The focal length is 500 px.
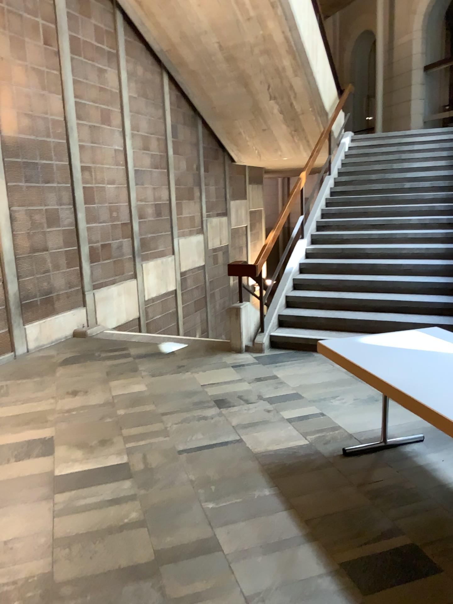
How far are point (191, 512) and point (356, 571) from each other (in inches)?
34.2

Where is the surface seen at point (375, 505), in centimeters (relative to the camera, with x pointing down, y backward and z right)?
(109, -262, 78)

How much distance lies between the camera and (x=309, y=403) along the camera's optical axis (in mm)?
3908

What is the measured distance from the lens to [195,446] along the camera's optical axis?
330 cm

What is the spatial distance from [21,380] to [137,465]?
2.07 metres

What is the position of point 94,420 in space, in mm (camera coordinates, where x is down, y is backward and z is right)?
(930, -3734, -978)

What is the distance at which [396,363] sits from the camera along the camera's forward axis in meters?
2.61

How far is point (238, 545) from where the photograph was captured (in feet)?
7.69

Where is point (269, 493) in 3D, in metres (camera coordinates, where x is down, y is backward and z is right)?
(1.08, -2.75, 0.24)

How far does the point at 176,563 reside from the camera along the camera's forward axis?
2.24 meters

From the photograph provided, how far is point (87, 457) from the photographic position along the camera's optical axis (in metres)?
3.20

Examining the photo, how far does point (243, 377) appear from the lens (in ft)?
14.8

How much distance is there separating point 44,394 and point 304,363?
7.82ft

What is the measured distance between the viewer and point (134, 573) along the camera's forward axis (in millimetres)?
2193

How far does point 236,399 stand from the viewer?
404cm

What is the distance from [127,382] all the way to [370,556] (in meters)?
2.71

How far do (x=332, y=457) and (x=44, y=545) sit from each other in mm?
1688
